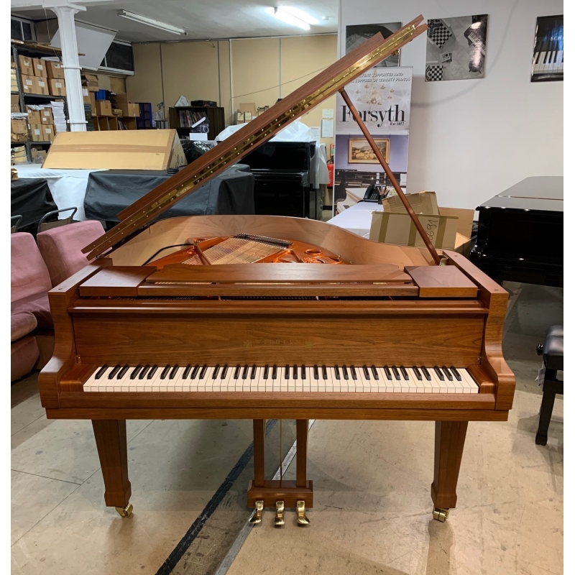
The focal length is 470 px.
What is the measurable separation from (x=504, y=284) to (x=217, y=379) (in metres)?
4.07

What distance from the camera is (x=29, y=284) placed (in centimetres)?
326

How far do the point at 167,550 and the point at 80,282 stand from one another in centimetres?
110

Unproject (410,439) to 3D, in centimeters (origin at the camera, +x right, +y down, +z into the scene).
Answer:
(67, 83, 258)

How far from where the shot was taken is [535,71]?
15.5ft

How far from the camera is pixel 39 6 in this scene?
237 inches

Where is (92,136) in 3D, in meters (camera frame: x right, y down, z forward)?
(-2.29, -1.77, 5.55)

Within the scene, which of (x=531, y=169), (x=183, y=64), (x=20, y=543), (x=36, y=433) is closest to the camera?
(x=20, y=543)

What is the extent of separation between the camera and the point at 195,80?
980 centimetres

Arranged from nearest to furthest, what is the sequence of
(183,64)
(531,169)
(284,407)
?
1. (284,407)
2. (531,169)
3. (183,64)

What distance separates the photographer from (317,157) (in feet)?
25.5

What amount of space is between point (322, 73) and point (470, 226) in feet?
11.4

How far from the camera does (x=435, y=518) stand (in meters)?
2.00

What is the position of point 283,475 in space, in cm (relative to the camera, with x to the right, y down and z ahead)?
(-2, 91, 229)

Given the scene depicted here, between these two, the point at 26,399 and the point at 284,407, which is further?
the point at 26,399

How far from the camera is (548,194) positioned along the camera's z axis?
3492 mm

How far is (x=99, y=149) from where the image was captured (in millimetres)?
5457

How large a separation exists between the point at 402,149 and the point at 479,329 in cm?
390

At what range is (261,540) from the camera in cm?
191

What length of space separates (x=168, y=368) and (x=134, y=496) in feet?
2.97

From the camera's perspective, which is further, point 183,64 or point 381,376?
point 183,64

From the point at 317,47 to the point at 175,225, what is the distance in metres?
7.68

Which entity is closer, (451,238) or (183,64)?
(451,238)
